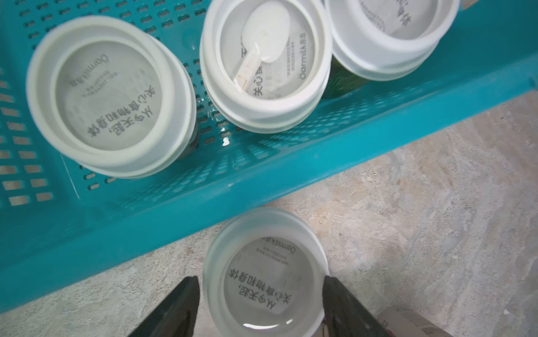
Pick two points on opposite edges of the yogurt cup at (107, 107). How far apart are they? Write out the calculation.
True span ~ 6.2 cm
Edges: (76, 161), (150, 36)
Span in the image = sqrt((150 - 76)**2 + (161 - 36)**2) = 145 px
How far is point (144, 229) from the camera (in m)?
0.077
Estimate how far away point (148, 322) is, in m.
0.064
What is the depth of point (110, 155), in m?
0.087
